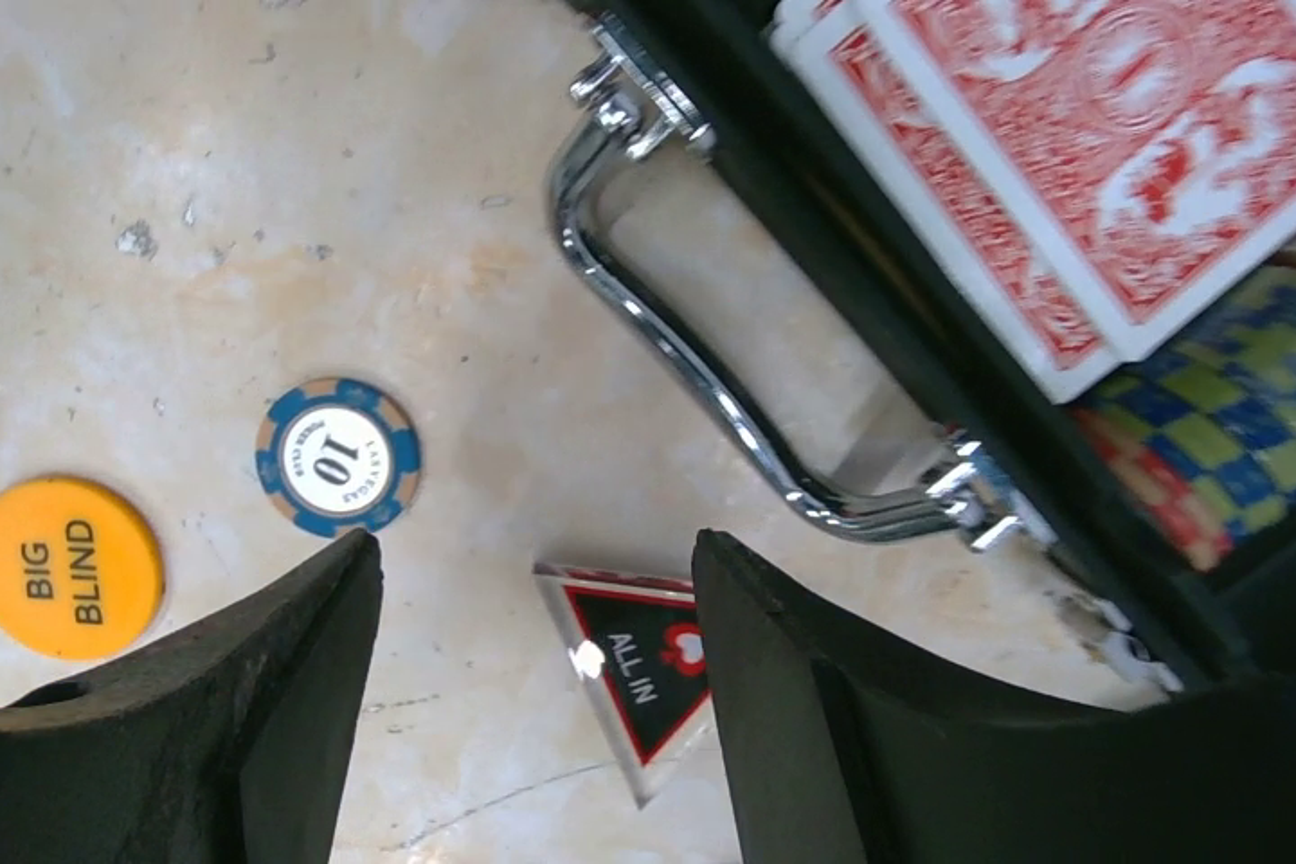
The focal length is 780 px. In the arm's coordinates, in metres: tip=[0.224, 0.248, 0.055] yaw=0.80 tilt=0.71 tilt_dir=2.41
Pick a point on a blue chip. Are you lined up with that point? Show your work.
Blue chip: at (335, 445)
Going straight down, the gripper lands at: (550, 492)
Error right in the image ~ -0.053 m
Error up in the image ~ 0.011 m
Image right, in the arm's axes = (cos(yaw), sin(yaw)) = (cos(0.80), sin(0.80)) = (0.697, 0.717)
Image up, in the arm's axes = (-sin(yaw), cos(yaw)) = (-0.717, 0.697)
Move = error right * image right + error up * image up = -0.053 * (0.697, 0.717) + 0.011 * (-0.717, 0.697) = (-0.045, -0.030) m
Target = tip + move = (0.224, 0.248) + (-0.045, -0.030) = (0.179, 0.218) m
Distance to move = sqrt((-0.045)**2 + (-0.030)**2) = 0.054 m
Lined up (within 0.02 m)? 0.054 >= 0.02, so no
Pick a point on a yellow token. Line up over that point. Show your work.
Yellow token: at (65, 562)
Going straight down, the gripper lands at: (550, 492)
Error right in the image ~ -0.123 m
Error up in the image ~ -0.019 m
Image right, in the arm's axes = (cos(yaw), sin(yaw)) = (cos(0.80), sin(0.80)) = (0.697, 0.717)
Image up, in the arm's axes = (-sin(yaw), cos(yaw)) = (-0.717, 0.697)
Move = error right * image right + error up * image up = -0.123 * (0.697, 0.717) + (-0.019) * (-0.717, 0.697) = (-0.072, -0.101) m
Target = tip + move = (0.224, 0.248) + (-0.072, -0.101) = (0.152, 0.147) m
Distance to move = sqrt((-0.072)**2 + (-0.101)**2) = 0.124 m
Lined up before the move (within 0.02 m)? 0.124 >= 0.02, so no
